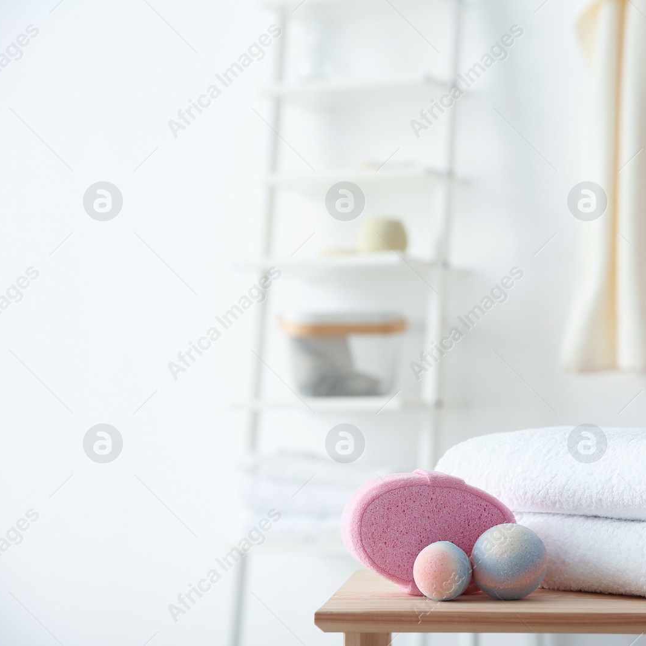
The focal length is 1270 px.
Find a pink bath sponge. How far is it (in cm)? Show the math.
Position in the image: (416, 520)
Edges: (344, 536), (500, 503)
Size in the image = sqrt((500 - 344)^2 + (536 - 503)^2) = 159 px
True size ≈ 12.3 cm
Depth = focal length * true size / size in the image = 1270 * 12.3 / 159 = 98.2 cm
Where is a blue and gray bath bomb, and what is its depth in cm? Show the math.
Position in the image: (508, 561)
Edges: (488, 594), (529, 529)
Size in the image = sqrt((529 - 488)^2 + (594 - 529)^2) = 77 px
True size ≈ 5.7 cm
Depth = focal length * true size / size in the image = 1270 * 5.7 / 77 = 94.0 cm
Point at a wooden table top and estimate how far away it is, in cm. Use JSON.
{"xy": [606, 613], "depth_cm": 91.7}
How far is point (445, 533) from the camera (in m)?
0.987
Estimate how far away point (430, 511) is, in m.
0.984
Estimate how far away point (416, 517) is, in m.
0.981
